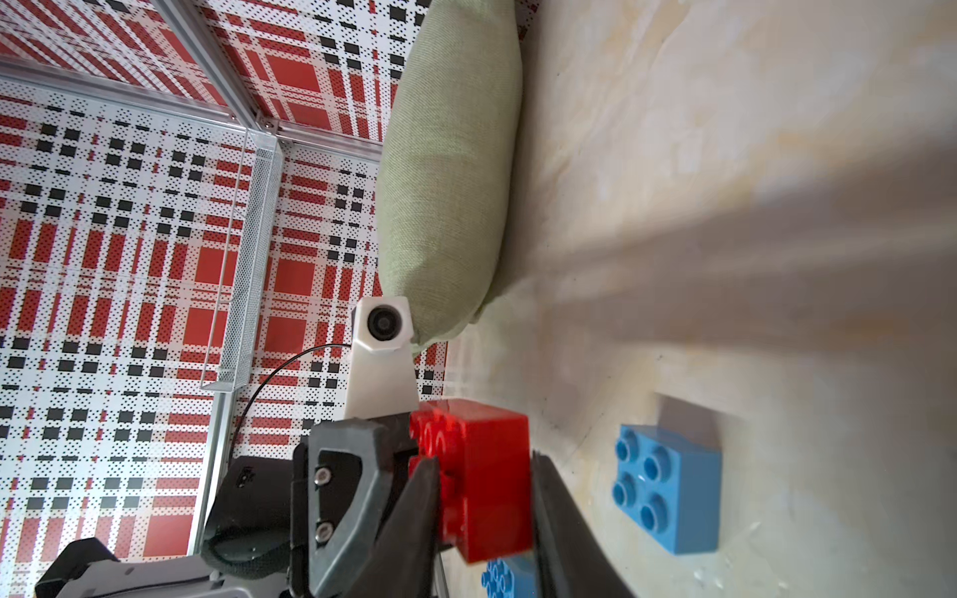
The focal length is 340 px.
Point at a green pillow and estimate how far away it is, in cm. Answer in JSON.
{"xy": [450, 138], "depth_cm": 30.4}
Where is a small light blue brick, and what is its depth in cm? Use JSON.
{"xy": [666, 489], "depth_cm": 12.1}
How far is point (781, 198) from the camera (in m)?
0.112
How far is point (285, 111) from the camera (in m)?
0.674
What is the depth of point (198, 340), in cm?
65.6
